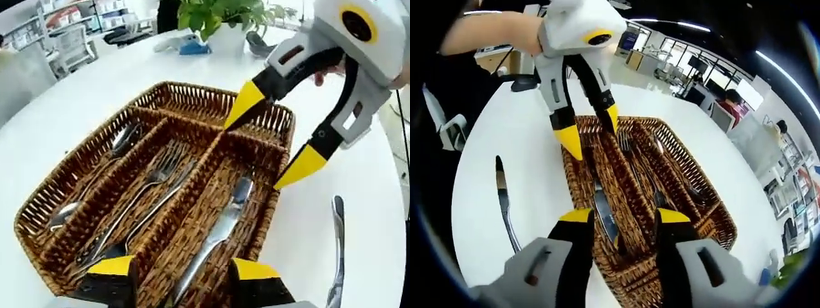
Not the pixel distance, the real one: how far is point (175, 233) from the green potted plant at (219, 2)?
Around 59.1 centimetres.
Compute the depth of the green potted plant at (219, 2) in camera coordinates.
Around 43.7 centimetres.
Determine whether the round white table at (156, 65) is positioned at a distance of less than 30 centimetres from the camera. (Y/N)
N.
So how far away from us is point (219, 32) in this picture?
Around 55.6 centimetres.
How much more distant from the viewpoint is point (48, 95) than point (175, 233)?
Around 36.5 centimetres.
Please compare point (173, 9) and point (200, 288) and say which is nearer to the camera.
Point (200, 288).
Point (96, 197) is how far from the camera?
Around 18.0 centimetres.
How far back from the lens is point (174, 291)?
Around 14.2 centimetres.
